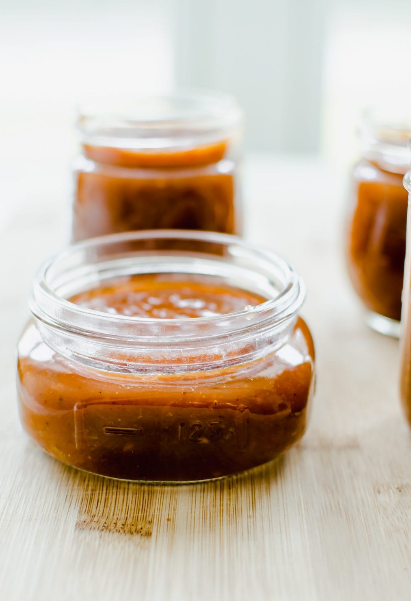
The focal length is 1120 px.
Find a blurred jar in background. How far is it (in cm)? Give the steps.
Pixel: (378, 221)
Opposite edges: (377, 330), (380, 119)
Size in pixels = sqrt((380 - 377)^2 + (330 - 119)^2) = 211 px
Real size ≈ 8.6 cm
Depth = focal length * real size / size in pixels = 1120 * 8.6 / 211 = 45.6 cm
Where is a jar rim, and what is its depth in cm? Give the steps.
Pixel: (143, 326)
Opposite edges: (32, 289), (303, 287)
Size in pixels = sqrt((303 - 32)^2 + (289 - 287)^2) = 271 px
Real size ≈ 8.9 cm
Depth = focal length * real size / size in pixels = 1120 * 8.9 / 271 = 36.8 cm
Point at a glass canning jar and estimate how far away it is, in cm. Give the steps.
Pixel: (166, 362)
Opposite edges: (20, 362), (312, 355)
Size in pixels = sqrt((312 - 20)^2 + (362 - 355)^2) = 292 px
Real size ≈ 9.3 cm
Depth = focal length * real size / size in pixels = 1120 * 9.3 / 292 = 35.7 cm
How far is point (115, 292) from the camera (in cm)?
41.3
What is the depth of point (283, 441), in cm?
36.0
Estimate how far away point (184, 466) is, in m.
0.35
